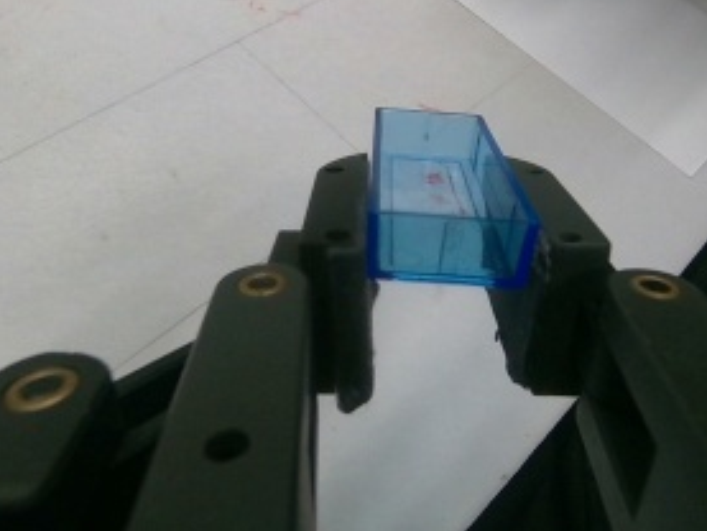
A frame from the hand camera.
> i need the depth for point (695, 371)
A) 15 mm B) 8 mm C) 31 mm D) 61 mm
D)
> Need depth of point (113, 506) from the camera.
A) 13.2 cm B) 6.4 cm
B)
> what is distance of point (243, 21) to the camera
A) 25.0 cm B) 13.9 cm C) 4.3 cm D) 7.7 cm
A)
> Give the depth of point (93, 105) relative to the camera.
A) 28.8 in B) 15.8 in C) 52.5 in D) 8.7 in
D)
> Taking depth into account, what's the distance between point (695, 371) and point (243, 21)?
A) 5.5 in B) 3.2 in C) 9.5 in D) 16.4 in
C)
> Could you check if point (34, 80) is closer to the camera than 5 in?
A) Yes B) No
B)
